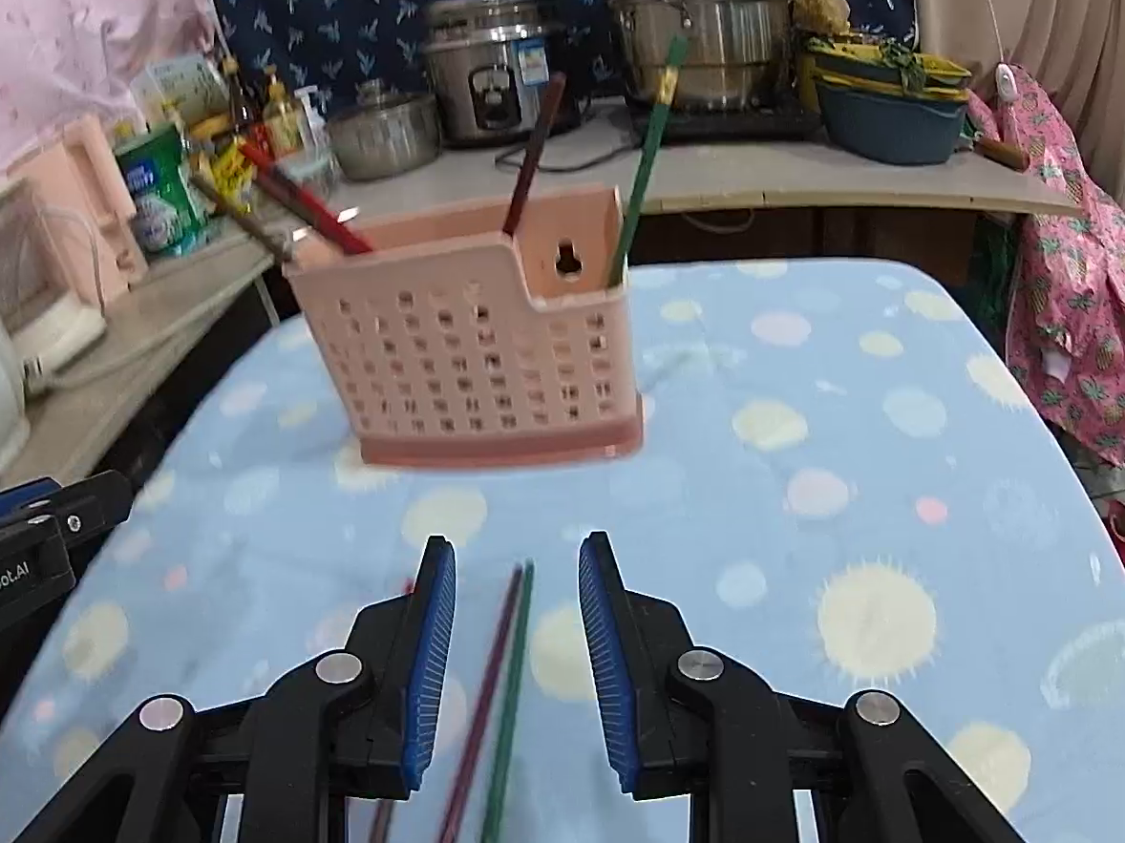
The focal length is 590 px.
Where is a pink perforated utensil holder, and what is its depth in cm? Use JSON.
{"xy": [466, 343], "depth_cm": 31.5}
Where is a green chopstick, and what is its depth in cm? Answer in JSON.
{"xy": [498, 783], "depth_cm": 21.2}
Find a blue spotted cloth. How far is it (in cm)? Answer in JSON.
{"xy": [848, 498], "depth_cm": 28.4}
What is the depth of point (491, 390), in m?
0.33
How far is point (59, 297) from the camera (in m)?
0.54
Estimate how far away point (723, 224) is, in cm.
68.1
